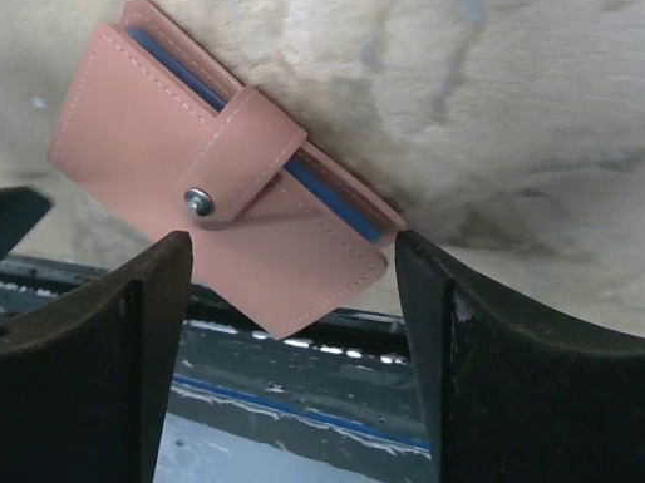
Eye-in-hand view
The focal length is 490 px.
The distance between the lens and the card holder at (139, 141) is 14.7 cm.
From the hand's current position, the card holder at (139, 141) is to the left.
